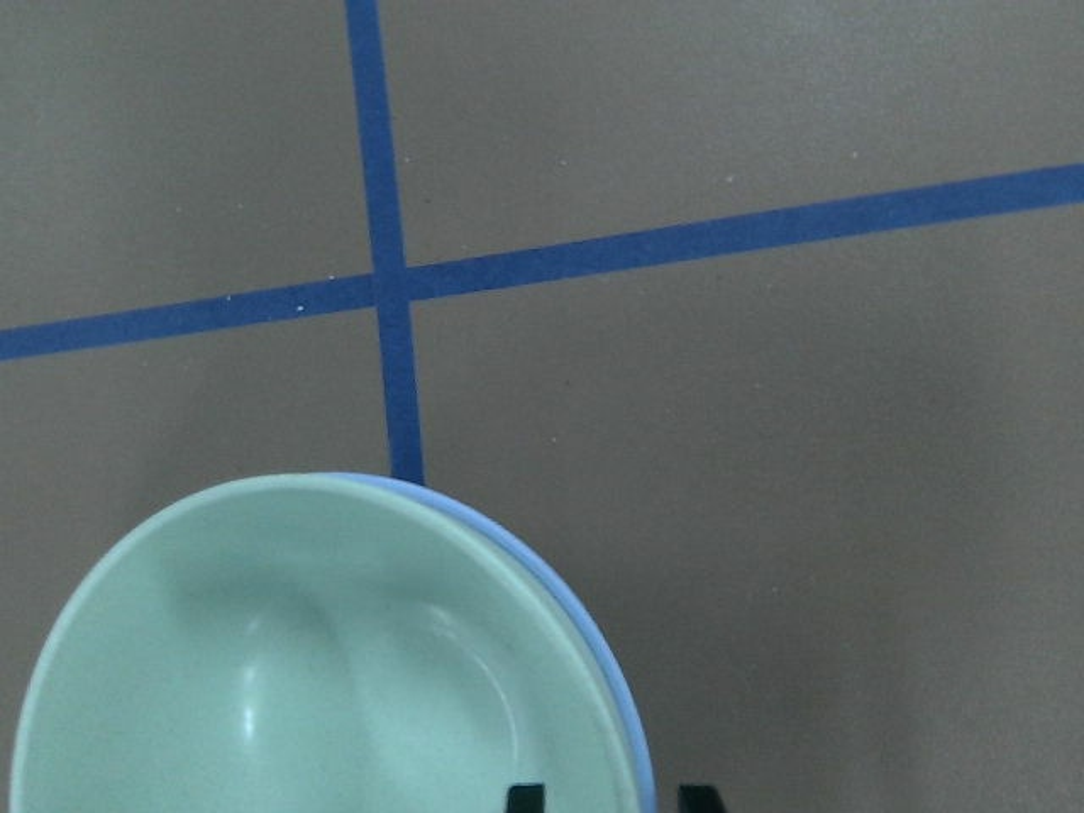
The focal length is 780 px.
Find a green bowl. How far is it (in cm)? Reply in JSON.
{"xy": [298, 642], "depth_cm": 20.0}
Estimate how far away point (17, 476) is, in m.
0.25
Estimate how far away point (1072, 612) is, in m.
0.19
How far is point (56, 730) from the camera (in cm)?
17.5
